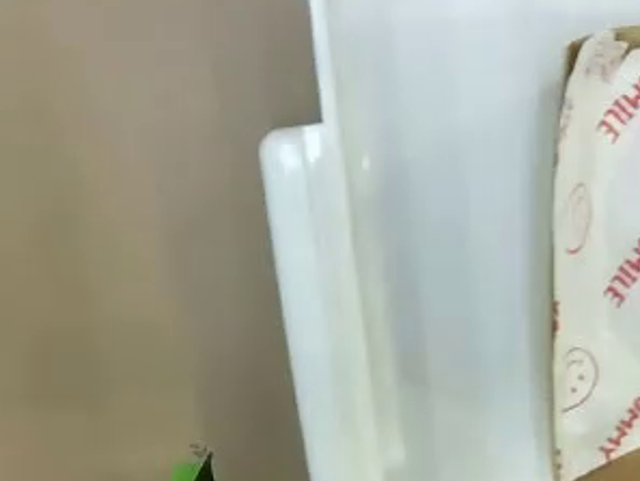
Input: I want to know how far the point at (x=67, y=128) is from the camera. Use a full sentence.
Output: From the viewpoint of this photo, the point at (x=67, y=128) is 20.9 cm away.
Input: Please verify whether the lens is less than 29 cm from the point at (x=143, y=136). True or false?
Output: True
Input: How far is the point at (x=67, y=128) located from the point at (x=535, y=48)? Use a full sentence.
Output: The 3D distance between the point at (x=67, y=128) and the point at (x=535, y=48) comes to 12.8 cm.
